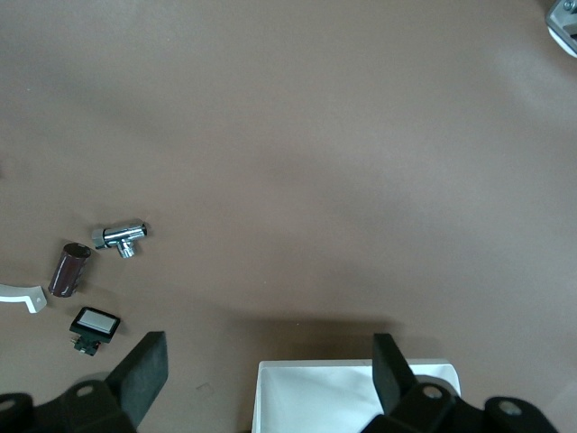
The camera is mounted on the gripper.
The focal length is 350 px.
Tell me how far into the scene the spot at (416, 370) sits, measured from the camera. Tell me briefly.
Maybe 448 millimeters.

Locate a chrome fitting and estimate the distance from the camera (mm).
(123, 236), 406 millimeters

